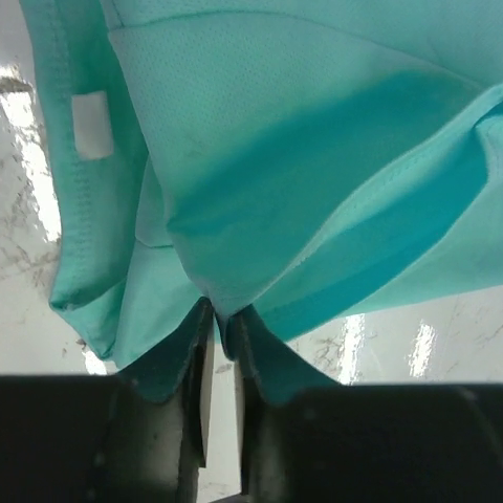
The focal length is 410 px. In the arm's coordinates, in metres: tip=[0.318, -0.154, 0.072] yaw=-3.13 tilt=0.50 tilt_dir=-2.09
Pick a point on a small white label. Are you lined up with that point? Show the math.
Small white label: at (92, 131)
Where the gripper would land: (221, 304)
Error right in the image ~ -0.038 m
Error up in the image ~ 0.055 m
Image right, in the arm's axes = (cos(yaw), sin(yaw)) = (cos(-3.13), sin(-3.13)) = (-1.000, -0.012)
Image up, in the arm's axes = (-sin(yaw), cos(yaw)) = (0.012, -1.000)
Move = error right * image right + error up * image up = -0.038 * (-1.000, -0.012) + 0.055 * (0.012, -1.000) = (0.039, -0.055) m
Goal = tip + move = (0.318, -0.154) + (0.039, -0.055) = (0.357, -0.209) m
Length of the move = sqrt(0.039**2 + (-0.055)**2) = 0.067 m
Lined up (within 0.02 m)? 0.067 >= 0.02, so no
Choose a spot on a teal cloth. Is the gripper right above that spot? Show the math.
Teal cloth: at (323, 159)
Where the gripper would land: (221, 304)
Error right in the image ~ 0.052 m
Error up in the image ~ 0.041 m
Image right, in the arm's axes = (cos(yaw), sin(yaw)) = (cos(-3.13), sin(-3.13)) = (-1.000, -0.012)
Image up, in the arm's axes = (-sin(yaw), cos(yaw)) = (0.012, -1.000)
Move = error right * image right + error up * image up = 0.052 * (-1.000, -0.012) + 0.041 * (0.012, -1.000) = (-0.052, -0.042) m
Goal = tip + move = (0.318, -0.154) + (-0.052, -0.042) = (0.266, -0.196) m
Length of the move = sqrt((-0.052)**2 + (-0.042)**2) = 0.067 m
Lined up (within 0.02 m)? 0.067 >= 0.02, so no
